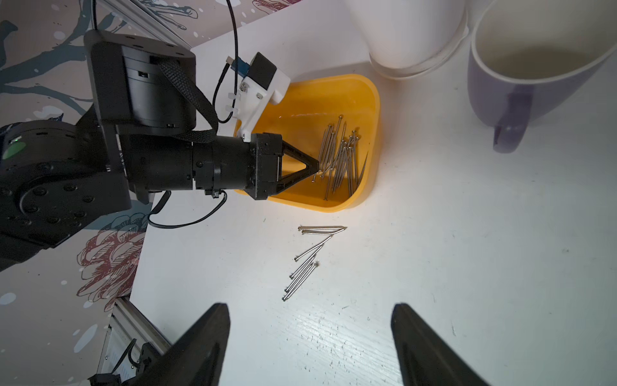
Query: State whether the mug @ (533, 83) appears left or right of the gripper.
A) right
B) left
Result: A)
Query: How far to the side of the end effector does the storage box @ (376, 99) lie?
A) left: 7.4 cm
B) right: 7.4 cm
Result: B)
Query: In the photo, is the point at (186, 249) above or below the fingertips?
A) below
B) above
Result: B)
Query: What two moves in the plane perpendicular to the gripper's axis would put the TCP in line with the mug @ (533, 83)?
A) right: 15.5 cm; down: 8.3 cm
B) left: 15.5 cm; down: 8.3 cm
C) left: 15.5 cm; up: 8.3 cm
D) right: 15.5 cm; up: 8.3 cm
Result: D)
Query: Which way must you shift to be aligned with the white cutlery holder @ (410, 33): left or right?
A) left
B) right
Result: B)
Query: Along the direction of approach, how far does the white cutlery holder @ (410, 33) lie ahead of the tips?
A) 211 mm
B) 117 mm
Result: A)
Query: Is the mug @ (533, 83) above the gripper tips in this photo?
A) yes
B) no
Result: A)
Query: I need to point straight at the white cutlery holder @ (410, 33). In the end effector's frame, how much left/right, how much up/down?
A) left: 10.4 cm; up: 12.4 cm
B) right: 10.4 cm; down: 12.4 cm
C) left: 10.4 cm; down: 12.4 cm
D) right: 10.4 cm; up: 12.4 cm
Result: D)
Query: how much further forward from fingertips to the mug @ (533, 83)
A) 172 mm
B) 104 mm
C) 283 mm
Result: B)
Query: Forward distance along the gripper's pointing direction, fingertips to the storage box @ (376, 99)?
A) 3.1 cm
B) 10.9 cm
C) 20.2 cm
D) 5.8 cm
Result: C)
